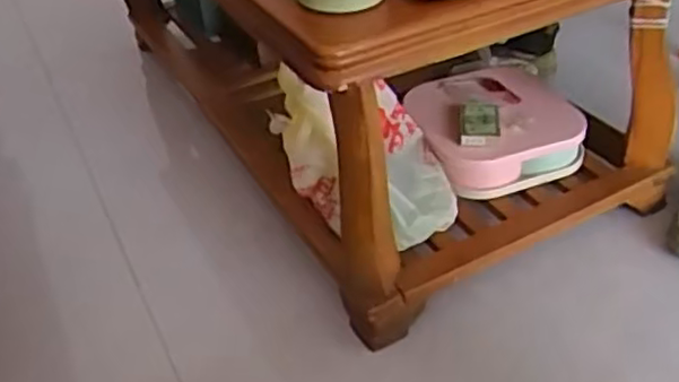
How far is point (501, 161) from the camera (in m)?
1.12
